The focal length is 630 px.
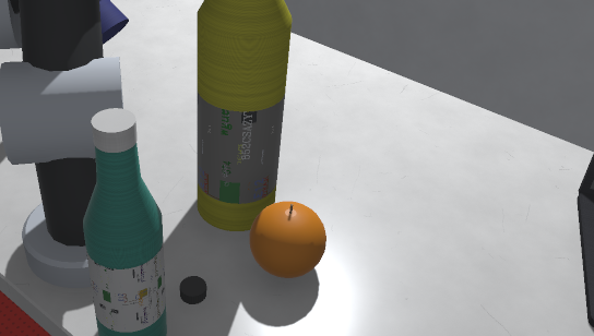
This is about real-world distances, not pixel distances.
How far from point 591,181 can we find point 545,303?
0.644 ft

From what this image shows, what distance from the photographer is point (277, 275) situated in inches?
24.13

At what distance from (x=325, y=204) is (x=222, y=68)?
23.7cm

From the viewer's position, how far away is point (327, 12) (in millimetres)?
1212

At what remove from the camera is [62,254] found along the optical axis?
584 millimetres

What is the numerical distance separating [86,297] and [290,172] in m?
0.286

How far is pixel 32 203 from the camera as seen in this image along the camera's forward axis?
68.4 cm

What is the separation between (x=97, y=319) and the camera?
52.8cm

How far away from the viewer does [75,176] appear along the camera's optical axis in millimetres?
543

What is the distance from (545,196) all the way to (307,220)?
33.9 cm

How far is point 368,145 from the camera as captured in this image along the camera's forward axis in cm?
83.0

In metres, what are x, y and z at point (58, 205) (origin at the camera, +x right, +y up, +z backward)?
(-0.217, -0.034, -0.563)

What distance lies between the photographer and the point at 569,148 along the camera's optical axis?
86.7 centimetres

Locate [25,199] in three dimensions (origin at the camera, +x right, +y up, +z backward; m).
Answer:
(-0.302, -0.035, -0.688)

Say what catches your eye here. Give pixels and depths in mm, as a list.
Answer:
- bottle (125,244): 459 mm
- cap (192,289): 598 mm
